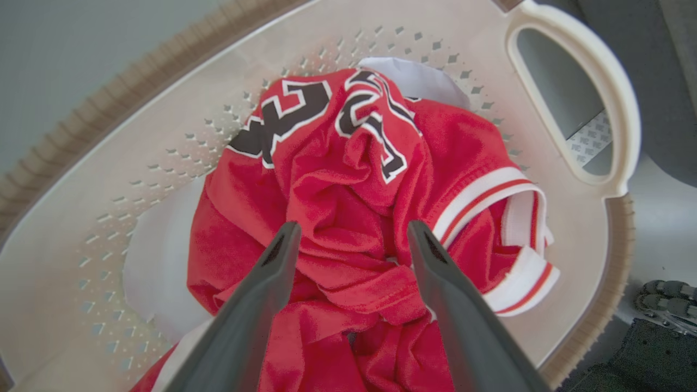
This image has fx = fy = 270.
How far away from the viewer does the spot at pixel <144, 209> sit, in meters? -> 0.177
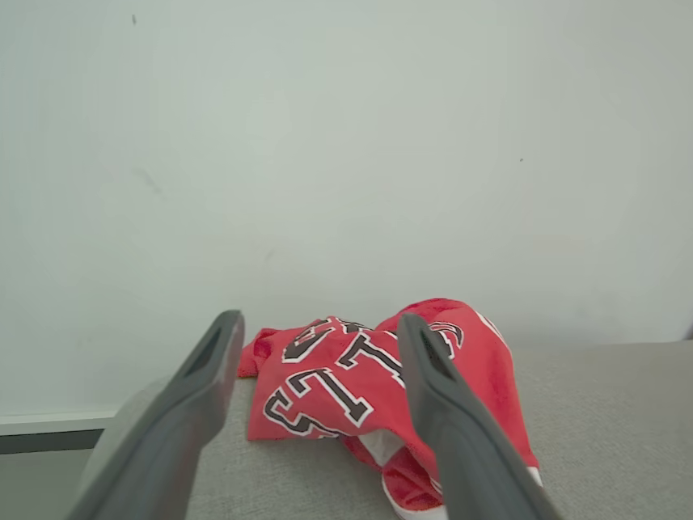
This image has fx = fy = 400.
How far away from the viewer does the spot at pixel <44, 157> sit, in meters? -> 0.418
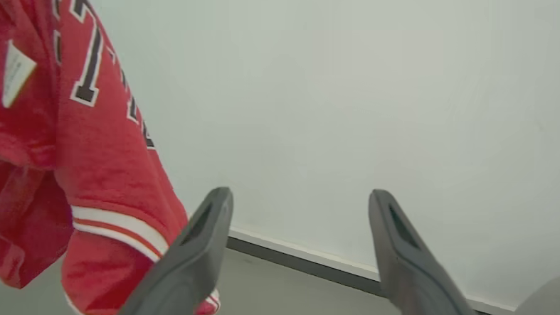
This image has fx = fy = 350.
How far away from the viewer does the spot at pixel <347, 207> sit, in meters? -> 0.762
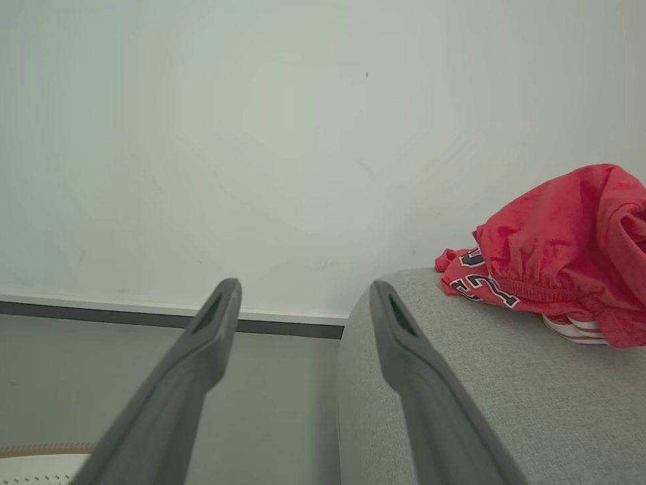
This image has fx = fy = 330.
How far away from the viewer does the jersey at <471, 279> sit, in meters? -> 0.385
